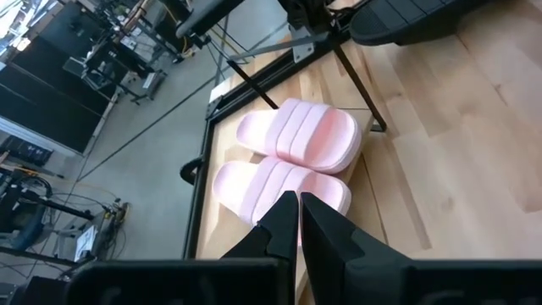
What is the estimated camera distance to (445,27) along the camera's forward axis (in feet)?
1.299

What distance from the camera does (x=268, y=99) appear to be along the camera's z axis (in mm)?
510

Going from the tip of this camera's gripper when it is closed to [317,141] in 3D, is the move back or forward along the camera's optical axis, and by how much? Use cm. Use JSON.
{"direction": "forward", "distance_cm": 24.8}

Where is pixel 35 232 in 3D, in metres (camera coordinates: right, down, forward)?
(-2.536, 0.824, 2.899)

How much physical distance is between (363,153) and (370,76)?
0.156 metres

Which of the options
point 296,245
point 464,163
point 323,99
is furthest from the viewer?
point 323,99

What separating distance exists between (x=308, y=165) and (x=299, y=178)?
3.1cm

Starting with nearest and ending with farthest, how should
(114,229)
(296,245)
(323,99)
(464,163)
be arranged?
(296,245), (464,163), (323,99), (114,229)

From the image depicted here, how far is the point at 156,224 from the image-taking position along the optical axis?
243.0 cm

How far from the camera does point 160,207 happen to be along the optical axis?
2.527 meters

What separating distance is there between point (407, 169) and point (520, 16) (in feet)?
0.830

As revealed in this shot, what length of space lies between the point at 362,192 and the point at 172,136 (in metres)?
3.020

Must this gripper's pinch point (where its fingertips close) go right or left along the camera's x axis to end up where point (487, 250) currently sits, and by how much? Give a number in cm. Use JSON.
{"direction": "right", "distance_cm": 20.1}

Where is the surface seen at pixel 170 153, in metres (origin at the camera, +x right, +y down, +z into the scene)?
(-1.100, -0.018, 2.933)

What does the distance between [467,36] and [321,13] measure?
0.244 m

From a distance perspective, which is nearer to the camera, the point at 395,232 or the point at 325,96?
the point at 395,232

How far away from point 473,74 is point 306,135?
239mm

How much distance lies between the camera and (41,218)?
9.561ft

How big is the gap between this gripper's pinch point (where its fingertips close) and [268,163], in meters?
0.254

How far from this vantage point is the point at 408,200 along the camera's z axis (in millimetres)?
339

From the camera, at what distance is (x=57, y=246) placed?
3.181 m

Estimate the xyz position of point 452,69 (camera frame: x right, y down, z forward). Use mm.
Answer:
(255, -123, 386)

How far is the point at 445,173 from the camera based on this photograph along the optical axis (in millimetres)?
326

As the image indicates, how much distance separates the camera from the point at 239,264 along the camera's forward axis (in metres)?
0.035

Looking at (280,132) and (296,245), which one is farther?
(280,132)

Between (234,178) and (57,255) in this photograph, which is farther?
(57,255)

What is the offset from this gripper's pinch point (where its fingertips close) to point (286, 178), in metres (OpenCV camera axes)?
(0.006, 0.009, 0.233)
